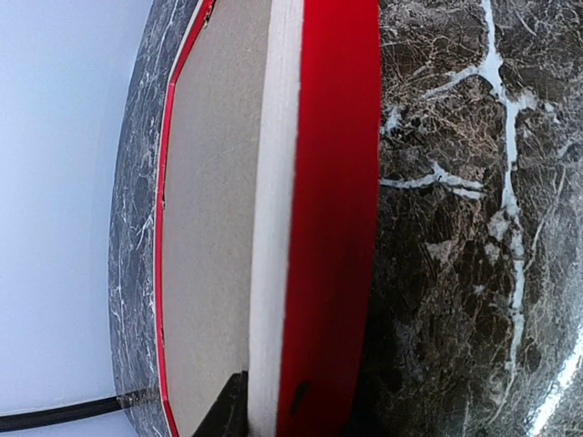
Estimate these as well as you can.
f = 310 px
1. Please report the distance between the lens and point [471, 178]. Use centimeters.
14.0cm
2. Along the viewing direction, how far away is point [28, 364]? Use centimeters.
48.6cm
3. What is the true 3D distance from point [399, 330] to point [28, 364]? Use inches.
30.0in
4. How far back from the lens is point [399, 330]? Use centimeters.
16.7cm
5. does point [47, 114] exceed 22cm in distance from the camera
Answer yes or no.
yes
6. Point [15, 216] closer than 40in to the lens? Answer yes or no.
yes
